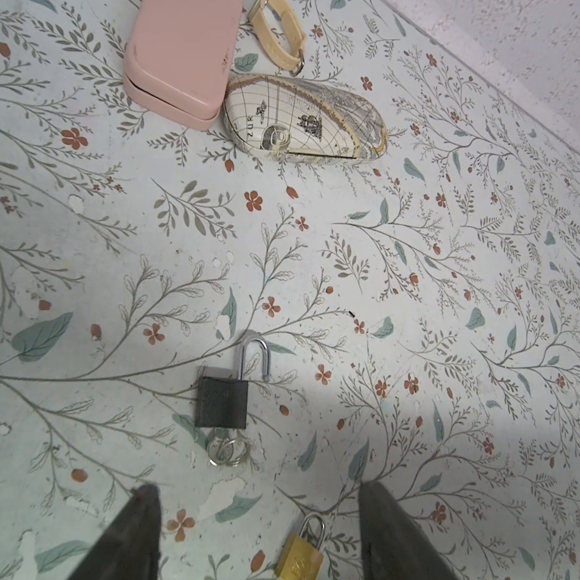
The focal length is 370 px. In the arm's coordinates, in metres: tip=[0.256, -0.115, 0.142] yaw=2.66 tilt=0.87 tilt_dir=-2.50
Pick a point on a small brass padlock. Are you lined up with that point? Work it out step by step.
Small brass padlock: pixel (297, 567)
Going straight down, the gripper lands at: (149, 455)
Gap right in the picture ≈ 0.091 m
Gap up in the picture ≈ -0.063 m
Picture right, in the arm's axes = (cos(yaw), sin(yaw)) = (cos(2.66), sin(2.66)) = (-0.886, 0.463)
Picture up, in the arm's axes = (-sin(yaw), cos(yaw)) = (-0.463, -0.886)
Move = gap right × picture right + gap up × picture up = 0.091 × (-0.886, 0.463) + (-0.063) × (-0.463, -0.886) = (-0.051, 0.098) m
New position = tip + move = (0.256, -0.115) + (-0.051, 0.098) = (0.205, -0.017) m
Length of the move = √((-0.051)² + 0.098²) = 0.110 m
Lined up (within 0.02 m)? 0.110 ≥ 0.02, so no
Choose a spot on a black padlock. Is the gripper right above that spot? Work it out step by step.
Black padlock: pixel (219, 392)
Going straight down, the gripper lands at: (149, 455)
Gap right in the picture ≈ 0.037 m
Gap up in the picture ≈ 0.033 m
Picture right, in the arm's axes = (cos(yaw), sin(yaw)) = (cos(2.66), sin(2.66)) = (-0.886, 0.463)
Picture up, in the arm's axes = (-sin(yaw), cos(yaw)) = (-0.463, -0.886)
Move = gap right × picture right + gap up × picture up = 0.037 × (-0.886, 0.463) + 0.033 × (-0.463, -0.886) = (-0.048, -0.012) m
New position = tip + move = (0.256, -0.115) + (-0.048, -0.012) = (0.208, -0.127) m
Length of the move = √((-0.048)² + (-0.012)²) = 0.049 m
Lined up (within 0.02 m)? 0.049 ≥ 0.02, so no
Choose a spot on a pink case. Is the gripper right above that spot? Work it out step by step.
Pink case: pixel (182, 39)
Going straight down, the gripper lands at: (149, 455)
Gap right in the picture ≈ -0.004 m
Gap up in the picture ≈ 0.254 m
Picture right, in the arm's axes = (cos(yaw), sin(yaw)) = (cos(2.66), sin(2.66)) = (-0.886, 0.463)
Picture up, in the arm's axes = (-sin(yaw), cos(yaw)) = (-0.463, -0.886)
Move = gap right × picture right + gap up × picture up = -0.004 × (-0.886, 0.463) + 0.254 × (-0.463, -0.886) = (-0.114, -0.227) m
New position = tip + move = (0.256, -0.115) + (-0.114, -0.227) = (0.142, -0.342) m
Length of the move = √((-0.114)² + (-0.227)²) = 0.254 m
Lined up (within 0.02 m)? 0.254 ≥ 0.02, so no
